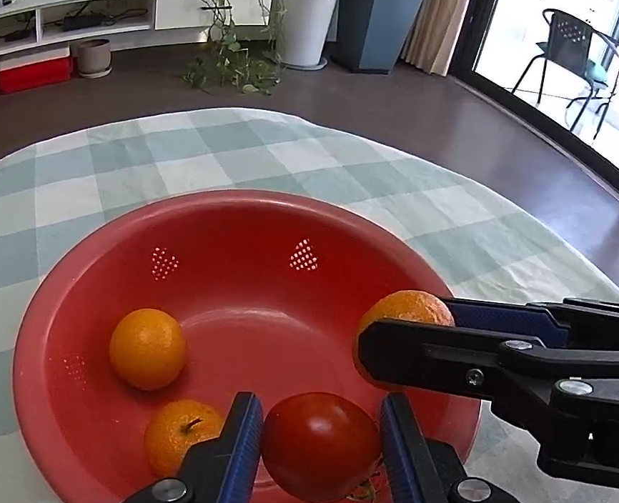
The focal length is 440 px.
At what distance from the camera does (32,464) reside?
159mm

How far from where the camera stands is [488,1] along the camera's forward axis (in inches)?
85.09

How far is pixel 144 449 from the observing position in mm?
176

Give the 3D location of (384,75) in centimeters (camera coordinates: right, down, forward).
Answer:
(39.9, -96.1, 225.0)

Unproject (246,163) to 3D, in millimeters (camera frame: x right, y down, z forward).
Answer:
(-56, -79, 388)

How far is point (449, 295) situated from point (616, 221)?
191.4cm

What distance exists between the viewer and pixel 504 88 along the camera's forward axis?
2330 mm

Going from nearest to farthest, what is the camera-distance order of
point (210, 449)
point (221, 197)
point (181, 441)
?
point (210, 449) → point (181, 441) → point (221, 197)

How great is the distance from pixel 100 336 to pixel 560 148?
8.103 feet

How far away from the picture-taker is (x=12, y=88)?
151.0 centimetres

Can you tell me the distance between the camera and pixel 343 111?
5.740ft

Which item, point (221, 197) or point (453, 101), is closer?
point (221, 197)

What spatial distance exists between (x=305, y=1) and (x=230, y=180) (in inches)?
70.47

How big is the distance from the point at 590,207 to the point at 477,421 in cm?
188.6

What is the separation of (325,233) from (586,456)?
193 millimetres

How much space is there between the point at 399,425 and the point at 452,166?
160.6cm

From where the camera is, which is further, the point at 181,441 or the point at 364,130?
the point at 364,130

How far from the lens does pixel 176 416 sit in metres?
0.165

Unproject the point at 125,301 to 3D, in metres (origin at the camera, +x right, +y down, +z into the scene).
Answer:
(-0.095, 0.024, 0.213)

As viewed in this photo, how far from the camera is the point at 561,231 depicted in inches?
55.71

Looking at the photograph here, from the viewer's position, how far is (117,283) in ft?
0.683

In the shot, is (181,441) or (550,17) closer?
(181,441)

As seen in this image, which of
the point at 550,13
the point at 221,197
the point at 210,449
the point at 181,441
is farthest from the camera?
the point at 550,13
